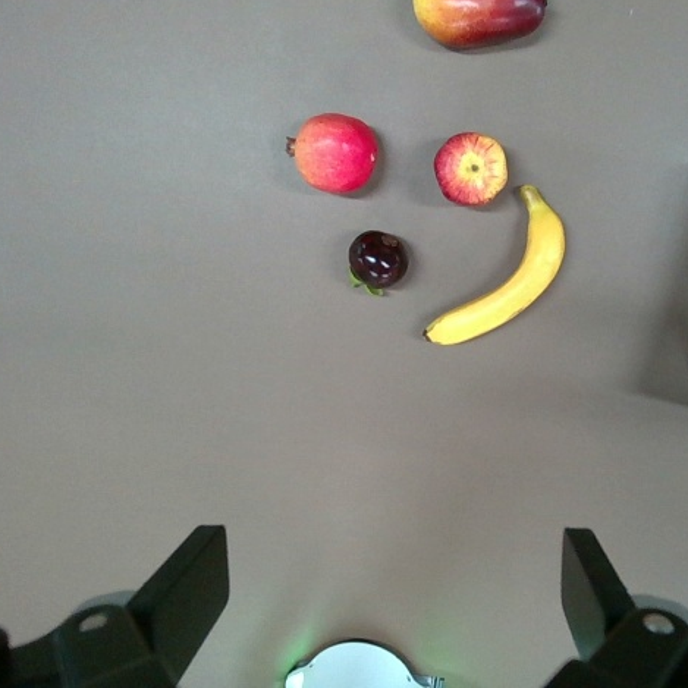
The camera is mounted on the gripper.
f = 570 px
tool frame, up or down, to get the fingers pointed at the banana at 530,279 You'd move up.
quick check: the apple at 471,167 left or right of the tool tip Hmm, right.
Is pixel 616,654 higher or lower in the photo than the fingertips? Pixel 616,654 is lower in the photo.
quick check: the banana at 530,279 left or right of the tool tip Hmm, right.
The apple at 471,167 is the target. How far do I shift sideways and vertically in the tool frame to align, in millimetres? Shift 48 millimetres to the right and 192 millimetres up.
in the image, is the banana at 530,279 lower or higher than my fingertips In the image, the banana at 530,279 appears higher than the fingertips.
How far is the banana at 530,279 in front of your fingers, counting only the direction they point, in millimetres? 423 millimetres along the approach axis.
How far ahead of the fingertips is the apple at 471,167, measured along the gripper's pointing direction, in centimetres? Looks like 38.5 centimetres.
